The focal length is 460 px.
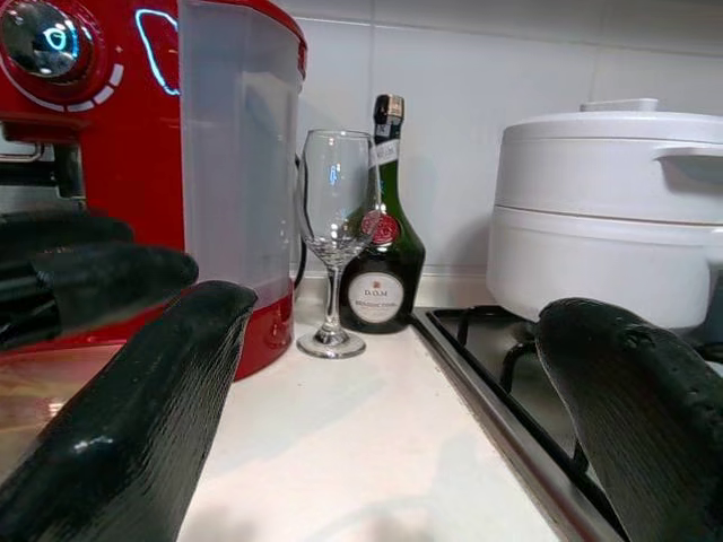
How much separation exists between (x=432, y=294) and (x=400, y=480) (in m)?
0.355

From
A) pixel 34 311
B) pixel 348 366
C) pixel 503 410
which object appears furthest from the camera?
pixel 348 366

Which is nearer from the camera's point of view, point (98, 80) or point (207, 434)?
point (207, 434)

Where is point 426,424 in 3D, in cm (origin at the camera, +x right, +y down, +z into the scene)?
(4.8, 11.1, 31.5)

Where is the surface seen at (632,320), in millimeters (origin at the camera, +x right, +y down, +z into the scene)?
(48, 10, 78)

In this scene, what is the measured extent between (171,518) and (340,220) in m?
0.350

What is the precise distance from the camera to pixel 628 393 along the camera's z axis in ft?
0.234

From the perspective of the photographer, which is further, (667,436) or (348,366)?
(348,366)

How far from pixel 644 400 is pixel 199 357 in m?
0.068

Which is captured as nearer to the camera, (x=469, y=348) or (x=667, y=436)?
(x=667, y=436)

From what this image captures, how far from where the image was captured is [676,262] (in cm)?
34.0

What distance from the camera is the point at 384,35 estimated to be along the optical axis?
0.538m

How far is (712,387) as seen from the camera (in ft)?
0.203

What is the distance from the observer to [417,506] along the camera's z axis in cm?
23.3

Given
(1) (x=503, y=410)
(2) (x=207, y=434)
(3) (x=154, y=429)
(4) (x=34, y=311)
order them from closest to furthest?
(3) (x=154, y=429) < (2) (x=207, y=434) < (4) (x=34, y=311) < (1) (x=503, y=410)

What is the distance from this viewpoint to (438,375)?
395 millimetres

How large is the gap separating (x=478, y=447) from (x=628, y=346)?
0.794 feet

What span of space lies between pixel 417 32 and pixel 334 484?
0.505 meters

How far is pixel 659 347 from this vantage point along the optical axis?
70 mm

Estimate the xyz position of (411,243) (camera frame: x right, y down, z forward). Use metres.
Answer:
(0.057, -0.023, 0.476)

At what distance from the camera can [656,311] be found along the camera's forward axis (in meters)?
0.349

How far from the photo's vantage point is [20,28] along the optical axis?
0.887ft

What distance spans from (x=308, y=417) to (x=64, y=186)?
282mm
